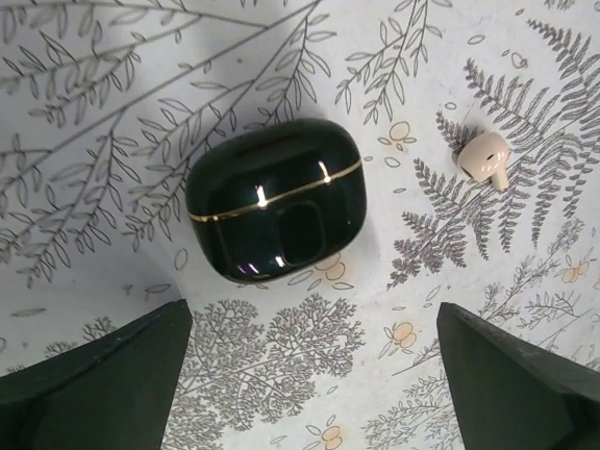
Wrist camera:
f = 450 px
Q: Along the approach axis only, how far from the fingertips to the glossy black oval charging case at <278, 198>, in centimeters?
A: 0.8 cm.
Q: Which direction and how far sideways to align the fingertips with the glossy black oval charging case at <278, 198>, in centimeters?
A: Left by 0.8 cm.
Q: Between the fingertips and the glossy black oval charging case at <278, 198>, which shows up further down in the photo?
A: The fingertips.
